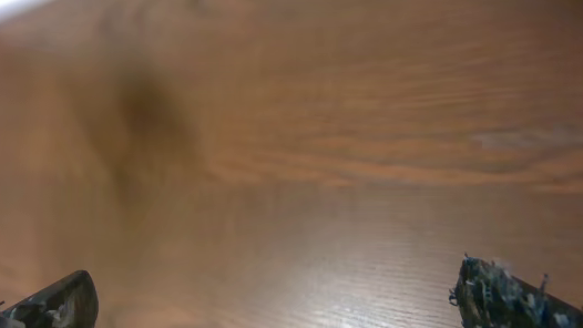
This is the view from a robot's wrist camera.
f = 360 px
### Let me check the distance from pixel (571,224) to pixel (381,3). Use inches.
Measured in 3D, the distance from pixel (571,224) to pixel (381,3) is 10.4 inches.

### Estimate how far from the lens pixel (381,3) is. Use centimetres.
Seen from the camera, pixel (381,3) lies at a depth of 38.5 centimetres.

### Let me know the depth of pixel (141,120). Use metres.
From the viewpoint of this photo, pixel (141,120) is 0.527 metres away.

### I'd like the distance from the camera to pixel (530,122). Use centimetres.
Measured from the camera, pixel (530,122) is 32.0 centimetres away.

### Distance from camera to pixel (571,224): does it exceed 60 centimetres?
nope

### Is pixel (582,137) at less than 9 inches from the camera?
nope

